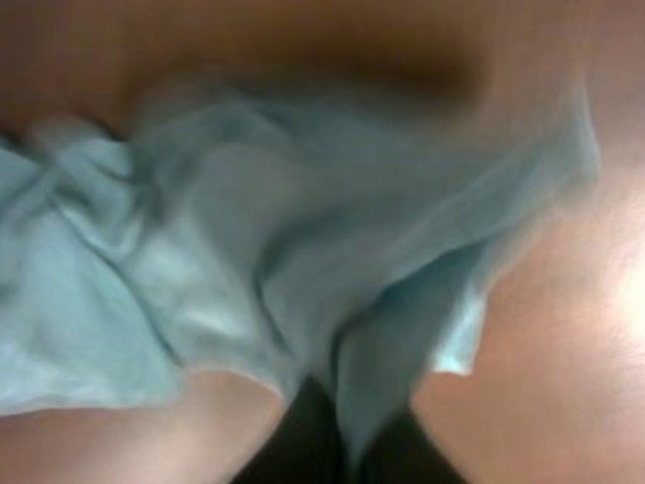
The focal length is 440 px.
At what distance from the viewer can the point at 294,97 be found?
0.794ft

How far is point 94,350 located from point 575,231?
0.313 m

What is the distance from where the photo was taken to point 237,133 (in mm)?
248

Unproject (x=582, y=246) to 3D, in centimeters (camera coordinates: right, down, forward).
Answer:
(14.8, 0.3, 23.9)

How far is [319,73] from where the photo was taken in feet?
0.784

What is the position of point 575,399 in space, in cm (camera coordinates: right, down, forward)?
(16.4, 10.2, 27.2)

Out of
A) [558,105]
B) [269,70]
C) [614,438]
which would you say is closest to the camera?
[558,105]

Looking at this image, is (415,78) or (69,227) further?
(69,227)

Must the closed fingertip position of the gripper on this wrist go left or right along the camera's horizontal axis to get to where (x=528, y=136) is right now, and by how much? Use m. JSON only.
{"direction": "right", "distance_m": 0.105}

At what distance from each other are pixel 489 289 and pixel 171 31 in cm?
23.8

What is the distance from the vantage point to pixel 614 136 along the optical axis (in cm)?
21.7

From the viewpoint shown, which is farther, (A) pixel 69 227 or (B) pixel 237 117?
(A) pixel 69 227

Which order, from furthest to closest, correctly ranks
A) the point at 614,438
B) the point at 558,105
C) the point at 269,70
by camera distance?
the point at 614,438 > the point at 269,70 > the point at 558,105

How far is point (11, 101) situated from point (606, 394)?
0.421 m

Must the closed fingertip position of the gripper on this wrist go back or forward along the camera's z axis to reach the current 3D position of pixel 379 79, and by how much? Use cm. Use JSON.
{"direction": "forward", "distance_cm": 13.8}

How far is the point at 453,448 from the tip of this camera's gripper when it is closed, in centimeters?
25.3

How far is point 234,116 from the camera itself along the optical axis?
0.248 meters

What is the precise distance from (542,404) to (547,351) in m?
0.040

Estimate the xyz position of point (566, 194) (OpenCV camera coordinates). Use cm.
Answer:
(13.5, -2.6, 23.2)

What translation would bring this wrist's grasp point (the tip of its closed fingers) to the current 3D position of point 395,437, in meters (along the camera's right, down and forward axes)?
(0.005, -0.006, -0.032)

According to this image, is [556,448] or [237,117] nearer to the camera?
[237,117]

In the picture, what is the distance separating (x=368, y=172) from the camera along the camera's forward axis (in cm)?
23.2

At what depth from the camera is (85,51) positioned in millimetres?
263

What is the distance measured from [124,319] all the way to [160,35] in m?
0.177

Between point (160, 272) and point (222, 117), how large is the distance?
4.01 inches

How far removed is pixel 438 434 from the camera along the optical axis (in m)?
0.303

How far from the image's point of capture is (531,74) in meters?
0.216
